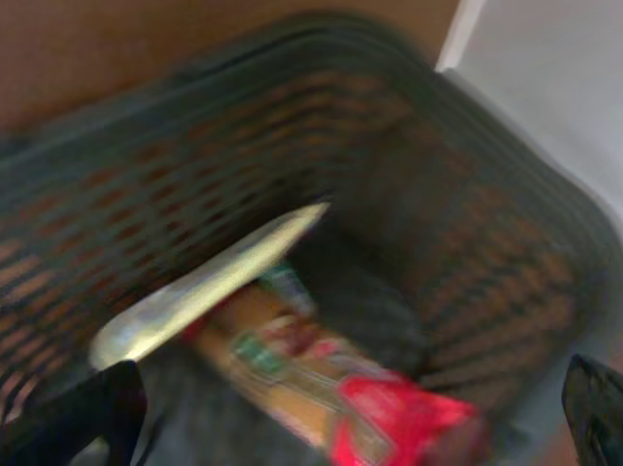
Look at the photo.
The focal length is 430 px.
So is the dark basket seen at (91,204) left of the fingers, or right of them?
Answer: left
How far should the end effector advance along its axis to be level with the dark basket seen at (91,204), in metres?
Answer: 0.196
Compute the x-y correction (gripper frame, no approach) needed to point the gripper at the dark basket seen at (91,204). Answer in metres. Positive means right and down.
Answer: (-0.181, 0.038)
